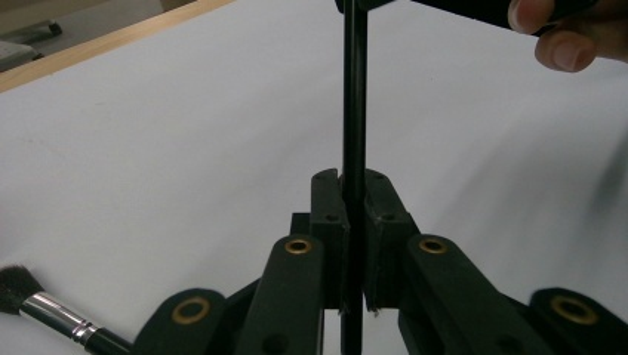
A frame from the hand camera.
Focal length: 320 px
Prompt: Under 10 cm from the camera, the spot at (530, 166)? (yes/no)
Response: No.

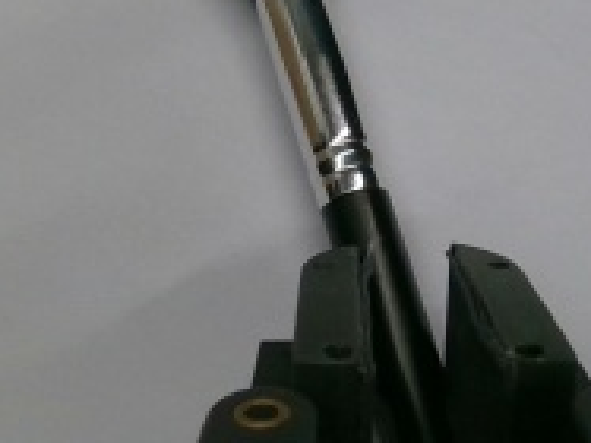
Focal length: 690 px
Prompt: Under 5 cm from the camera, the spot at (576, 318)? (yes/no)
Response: No.

